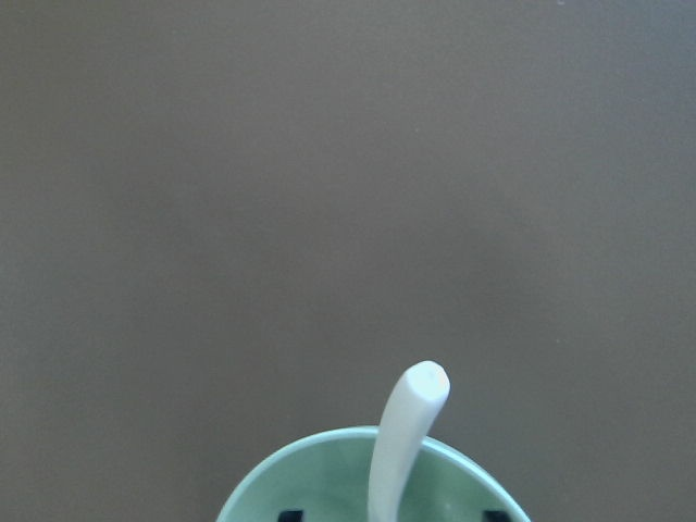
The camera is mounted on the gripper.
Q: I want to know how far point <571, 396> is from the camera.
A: Close to 0.216 m.
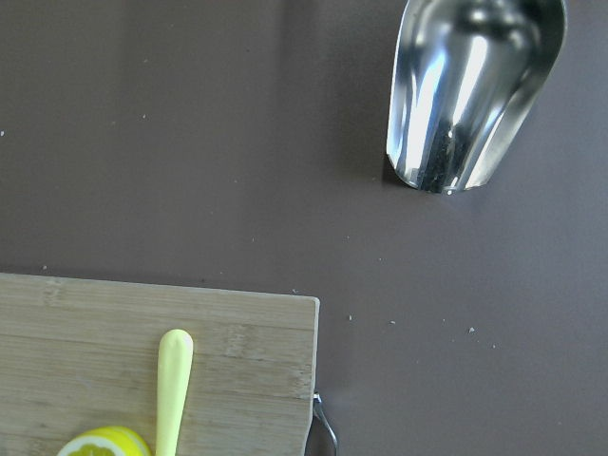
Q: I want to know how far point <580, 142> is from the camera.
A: Close to 0.299 m.
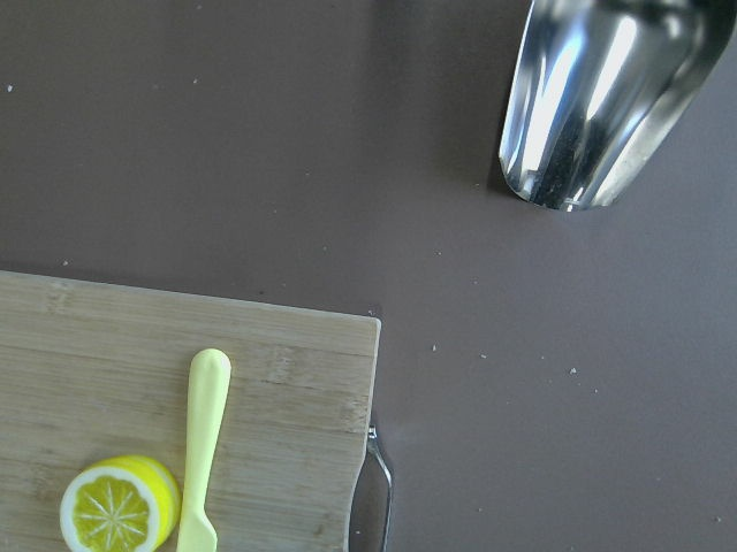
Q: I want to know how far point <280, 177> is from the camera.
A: Close to 0.313 m.
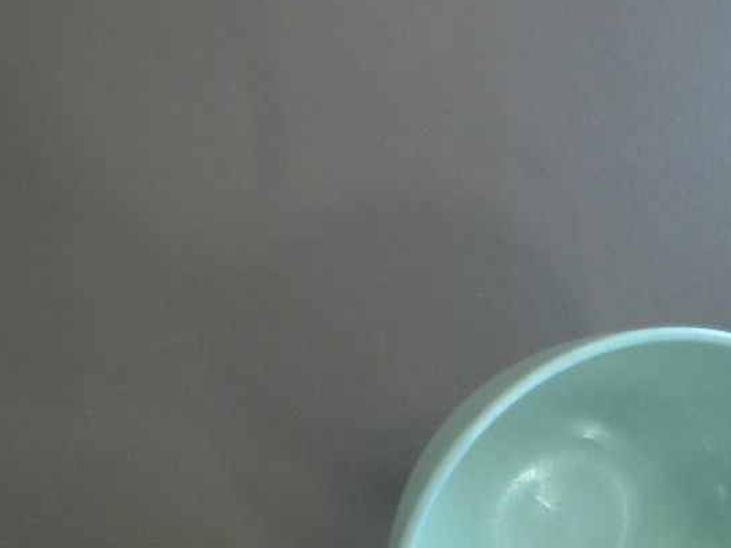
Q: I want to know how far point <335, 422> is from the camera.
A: Close to 0.227 m.
